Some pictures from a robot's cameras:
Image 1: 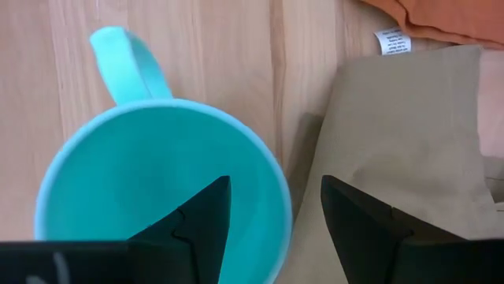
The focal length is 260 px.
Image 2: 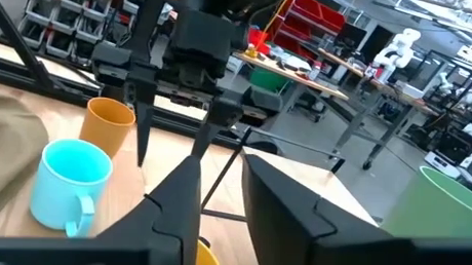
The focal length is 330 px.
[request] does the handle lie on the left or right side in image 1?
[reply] Left.
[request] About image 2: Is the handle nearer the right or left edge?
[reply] Left.
